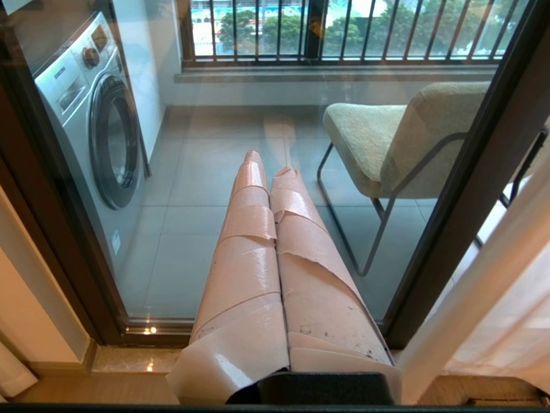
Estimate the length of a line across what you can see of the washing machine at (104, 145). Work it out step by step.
Physical size ≈ 17.4 cm
Edges: (66, 160), (140, 132)
Apparent size = sqrt((140 - 66)^2 + (160 - 132)^2) = 79 px
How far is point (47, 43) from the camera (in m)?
0.671
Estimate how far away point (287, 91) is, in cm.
71.4
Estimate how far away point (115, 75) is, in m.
0.712
